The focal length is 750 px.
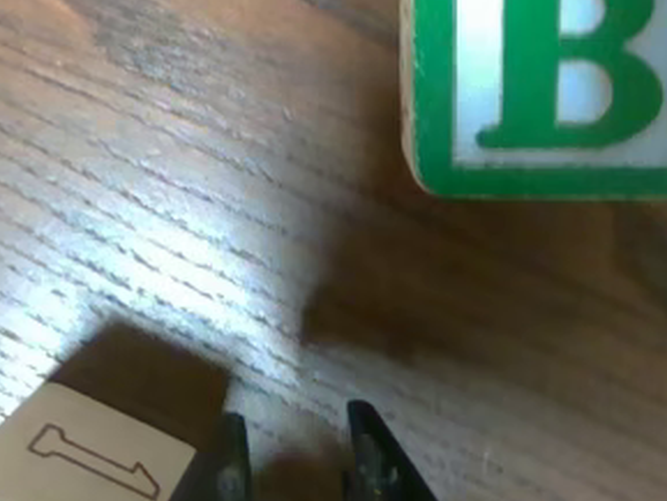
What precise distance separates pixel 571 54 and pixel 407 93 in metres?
0.019

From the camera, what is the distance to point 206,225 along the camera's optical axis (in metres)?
0.111

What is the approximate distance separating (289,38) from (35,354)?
64mm

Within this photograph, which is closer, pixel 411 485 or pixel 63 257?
pixel 411 485

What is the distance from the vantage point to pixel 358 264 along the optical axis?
0.365 feet

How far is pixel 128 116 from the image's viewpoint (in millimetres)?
108

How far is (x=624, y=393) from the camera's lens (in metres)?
0.114

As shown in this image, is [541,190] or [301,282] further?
[301,282]

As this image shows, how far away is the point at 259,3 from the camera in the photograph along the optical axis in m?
0.103

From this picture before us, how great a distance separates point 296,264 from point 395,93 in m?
0.029

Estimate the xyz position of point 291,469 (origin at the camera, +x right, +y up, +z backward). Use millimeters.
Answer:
(-7, -34, -120)

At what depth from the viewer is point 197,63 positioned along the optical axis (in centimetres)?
10.5

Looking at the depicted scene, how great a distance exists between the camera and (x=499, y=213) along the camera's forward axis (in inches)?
4.27

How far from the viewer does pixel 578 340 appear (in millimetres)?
112

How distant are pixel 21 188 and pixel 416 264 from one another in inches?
2.39

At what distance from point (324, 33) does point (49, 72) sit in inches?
1.62

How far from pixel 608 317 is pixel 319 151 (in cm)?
4.8

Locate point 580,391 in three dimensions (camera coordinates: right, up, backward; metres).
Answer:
(0.036, -0.020, -0.114)

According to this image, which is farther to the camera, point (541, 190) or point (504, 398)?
point (504, 398)

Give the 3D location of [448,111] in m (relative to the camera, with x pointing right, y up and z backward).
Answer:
(0.011, 0.014, -0.076)

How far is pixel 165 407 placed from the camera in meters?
0.118
